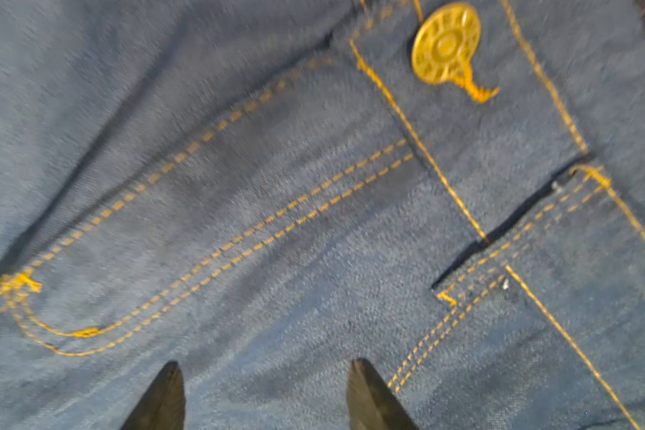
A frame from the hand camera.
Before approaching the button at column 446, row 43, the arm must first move 52 mm to the right and 72 mm up.
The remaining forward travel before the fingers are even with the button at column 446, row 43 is 48 mm.
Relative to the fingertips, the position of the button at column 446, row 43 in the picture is higher.
